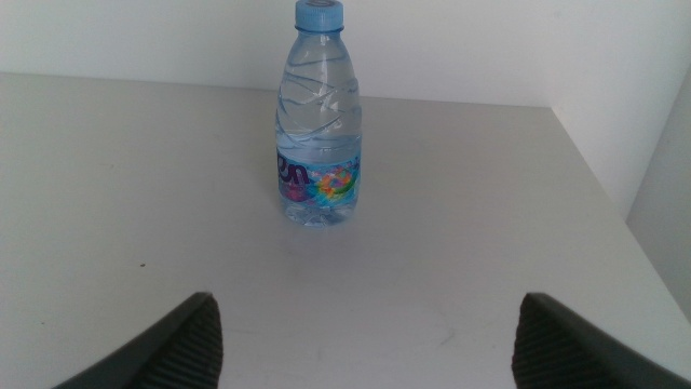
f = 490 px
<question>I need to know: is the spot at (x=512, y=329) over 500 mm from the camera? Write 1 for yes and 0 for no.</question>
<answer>0</answer>
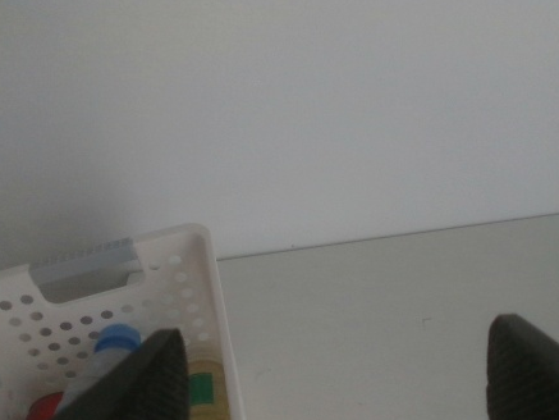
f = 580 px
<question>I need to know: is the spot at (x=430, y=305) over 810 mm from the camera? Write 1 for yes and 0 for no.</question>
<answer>0</answer>
